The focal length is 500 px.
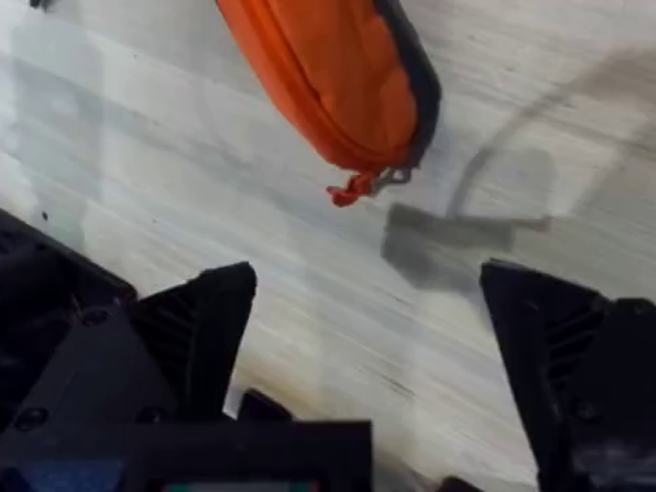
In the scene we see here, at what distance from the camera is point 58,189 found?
0.468 meters

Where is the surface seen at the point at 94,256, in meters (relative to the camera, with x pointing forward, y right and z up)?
(0.470, -0.210, -0.009)

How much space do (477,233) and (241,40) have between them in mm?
170

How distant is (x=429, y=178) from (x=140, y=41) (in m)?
0.242

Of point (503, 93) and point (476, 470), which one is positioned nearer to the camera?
point (503, 93)

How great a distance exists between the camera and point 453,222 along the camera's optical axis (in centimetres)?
30.4

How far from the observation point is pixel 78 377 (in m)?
0.126

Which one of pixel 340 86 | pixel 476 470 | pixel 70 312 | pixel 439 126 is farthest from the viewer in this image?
pixel 70 312

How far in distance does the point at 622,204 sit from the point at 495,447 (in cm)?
18.1

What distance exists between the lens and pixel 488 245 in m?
0.297

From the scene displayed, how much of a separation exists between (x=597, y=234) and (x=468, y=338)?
103 mm

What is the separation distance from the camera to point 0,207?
515 mm

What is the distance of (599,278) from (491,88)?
0.123 m

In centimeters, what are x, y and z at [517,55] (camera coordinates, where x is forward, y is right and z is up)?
(26.2, 10.2, 10.3)

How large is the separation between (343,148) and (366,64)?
0.046 m

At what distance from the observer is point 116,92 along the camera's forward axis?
0.404 m

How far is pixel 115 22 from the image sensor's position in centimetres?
38.6

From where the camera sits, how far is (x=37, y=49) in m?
0.432

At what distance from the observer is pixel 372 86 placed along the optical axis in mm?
251

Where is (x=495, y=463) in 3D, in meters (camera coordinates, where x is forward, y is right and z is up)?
(0.335, 0.114, -0.148)

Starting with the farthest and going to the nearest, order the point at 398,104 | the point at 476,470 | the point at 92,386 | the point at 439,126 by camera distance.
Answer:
the point at 476,470 → the point at 439,126 → the point at 398,104 → the point at 92,386

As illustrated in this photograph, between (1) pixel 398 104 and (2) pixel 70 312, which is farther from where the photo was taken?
(2) pixel 70 312
